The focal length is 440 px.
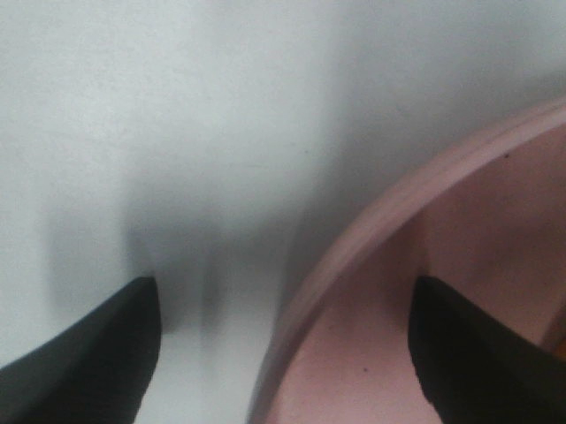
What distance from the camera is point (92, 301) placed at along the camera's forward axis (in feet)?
0.378

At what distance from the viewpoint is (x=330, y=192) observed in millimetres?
114

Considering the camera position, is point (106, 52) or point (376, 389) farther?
point (376, 389)

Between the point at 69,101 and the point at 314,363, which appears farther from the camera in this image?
the point at 314,363

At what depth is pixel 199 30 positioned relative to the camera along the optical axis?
100 mm

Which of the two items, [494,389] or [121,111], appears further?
[121,111]

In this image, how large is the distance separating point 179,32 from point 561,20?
9.2 cm

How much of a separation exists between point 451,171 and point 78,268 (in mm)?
98

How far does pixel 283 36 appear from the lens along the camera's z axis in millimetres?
102

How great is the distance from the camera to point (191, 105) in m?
0.104

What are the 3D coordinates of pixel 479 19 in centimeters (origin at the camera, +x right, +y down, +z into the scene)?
(4.7, -4.2, 10.6)

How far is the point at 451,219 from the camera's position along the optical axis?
0.116 m

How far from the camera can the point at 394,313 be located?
0.403 ft

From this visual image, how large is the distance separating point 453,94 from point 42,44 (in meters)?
0.096

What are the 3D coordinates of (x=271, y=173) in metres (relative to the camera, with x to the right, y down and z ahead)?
(-0.003, -0.005, 0.111)

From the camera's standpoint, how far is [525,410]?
70 mm

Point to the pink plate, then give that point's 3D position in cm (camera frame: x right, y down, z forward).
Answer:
[478,212], at (5.1, 0.5, 11.7)

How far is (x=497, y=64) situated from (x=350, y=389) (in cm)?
9.7
